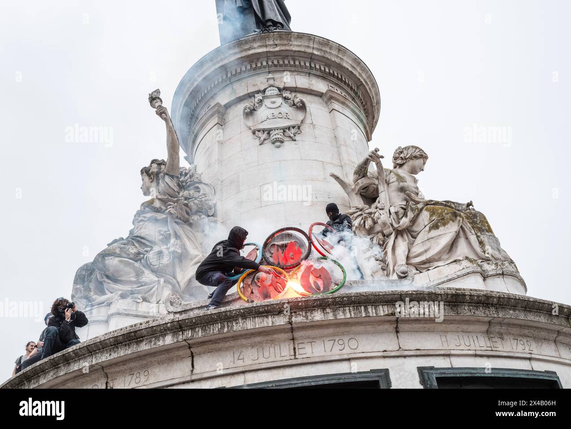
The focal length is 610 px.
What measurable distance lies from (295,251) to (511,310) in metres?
3.76

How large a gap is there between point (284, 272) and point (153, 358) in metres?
2.48

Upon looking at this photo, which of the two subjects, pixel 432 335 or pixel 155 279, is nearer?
pixel 432 335

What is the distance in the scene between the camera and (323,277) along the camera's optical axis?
9998 millimetres

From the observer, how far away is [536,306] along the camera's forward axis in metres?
9.14

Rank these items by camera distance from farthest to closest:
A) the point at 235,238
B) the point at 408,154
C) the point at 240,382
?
the point at 408,154
the point at 235,238
the point at 240,382

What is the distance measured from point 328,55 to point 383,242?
718 cm

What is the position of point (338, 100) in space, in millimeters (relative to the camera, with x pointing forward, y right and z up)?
(16761, 1461, 3163)

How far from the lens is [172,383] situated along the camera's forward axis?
8701mm

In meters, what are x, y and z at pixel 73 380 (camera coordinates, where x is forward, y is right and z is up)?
(9.26, -3.24, -2.54)

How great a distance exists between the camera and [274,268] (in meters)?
10.1

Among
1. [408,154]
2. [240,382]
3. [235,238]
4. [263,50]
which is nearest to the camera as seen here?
[240,382]

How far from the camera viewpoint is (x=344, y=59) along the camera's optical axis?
56.6ft

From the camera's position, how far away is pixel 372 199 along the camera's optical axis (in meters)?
13.7

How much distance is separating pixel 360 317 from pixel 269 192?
5823mm

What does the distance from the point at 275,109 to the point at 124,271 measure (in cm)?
605

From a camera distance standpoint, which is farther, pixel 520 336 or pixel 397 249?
pixel 397 249

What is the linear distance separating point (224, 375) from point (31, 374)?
318cm

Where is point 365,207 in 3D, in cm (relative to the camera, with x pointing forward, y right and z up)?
(1271, 167, 16)

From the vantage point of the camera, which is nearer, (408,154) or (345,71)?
(408,154)

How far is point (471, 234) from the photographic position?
11.5 metres

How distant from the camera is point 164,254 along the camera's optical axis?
1228 cm

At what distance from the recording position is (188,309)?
10.2 metres
